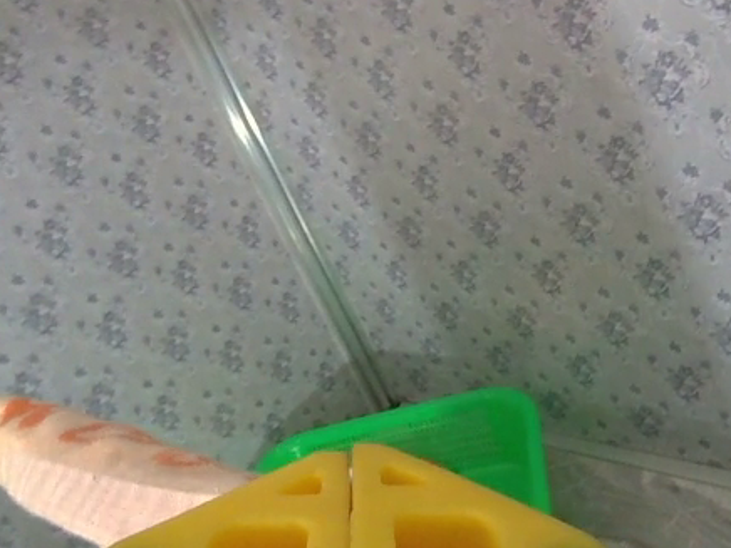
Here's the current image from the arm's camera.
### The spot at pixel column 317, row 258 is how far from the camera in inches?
38.5

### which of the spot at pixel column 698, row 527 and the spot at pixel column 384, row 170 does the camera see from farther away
spot at pixel column 384, row 170

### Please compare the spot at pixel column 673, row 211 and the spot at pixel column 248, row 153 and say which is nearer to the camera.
spot at pixel column 673, row 211

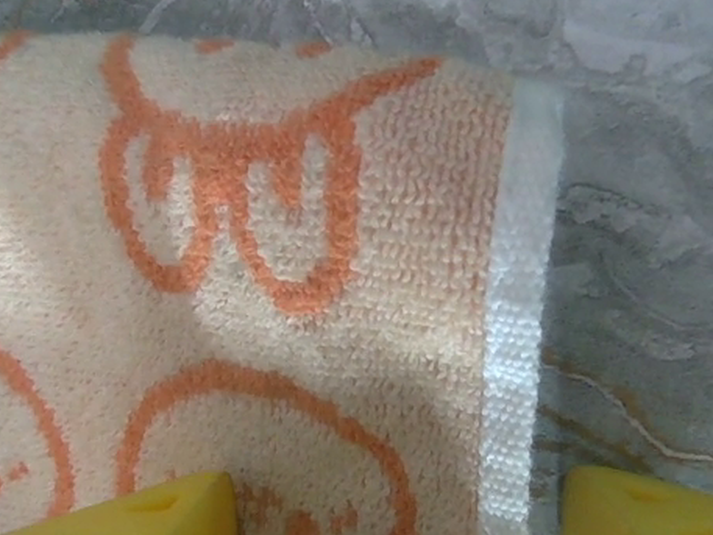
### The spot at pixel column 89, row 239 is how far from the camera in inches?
3.6

